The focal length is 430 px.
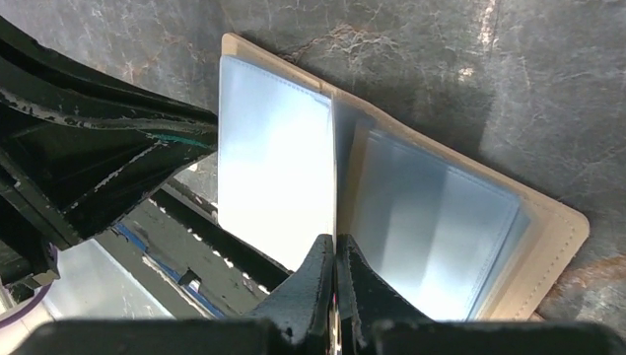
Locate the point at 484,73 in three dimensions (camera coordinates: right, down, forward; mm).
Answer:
(50, -30, 122)

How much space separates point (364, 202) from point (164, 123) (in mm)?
92

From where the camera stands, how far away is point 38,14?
340 millimetres

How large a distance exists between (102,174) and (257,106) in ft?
0.232

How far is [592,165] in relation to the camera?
0.110 meters

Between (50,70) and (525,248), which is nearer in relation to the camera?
(525,248)

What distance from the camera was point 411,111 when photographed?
0.470ft

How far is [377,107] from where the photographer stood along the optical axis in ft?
0.500

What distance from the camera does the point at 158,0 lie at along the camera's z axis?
0.223 meters

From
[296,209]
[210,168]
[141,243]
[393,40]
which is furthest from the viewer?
[141,243]

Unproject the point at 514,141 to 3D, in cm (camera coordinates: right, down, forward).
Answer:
(6.0, -1.1, 12.2)

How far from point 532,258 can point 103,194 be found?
0.565 ft

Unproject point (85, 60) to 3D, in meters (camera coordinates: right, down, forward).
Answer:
(-0.160, -0.082, 0.313)

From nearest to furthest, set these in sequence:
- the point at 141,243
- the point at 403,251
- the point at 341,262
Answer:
the point at 341,262 → the point at 403,251 → the point at 141,243

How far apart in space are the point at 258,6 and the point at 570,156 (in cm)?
12.8

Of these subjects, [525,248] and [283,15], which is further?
[283,15]

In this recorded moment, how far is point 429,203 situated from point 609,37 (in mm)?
71

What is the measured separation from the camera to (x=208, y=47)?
208 millimetres

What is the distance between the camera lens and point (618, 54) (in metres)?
0.098

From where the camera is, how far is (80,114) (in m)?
0.154

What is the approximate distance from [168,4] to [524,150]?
7.19 inches

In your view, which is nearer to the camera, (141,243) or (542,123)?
(542,123)

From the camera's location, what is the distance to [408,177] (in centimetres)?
14.9
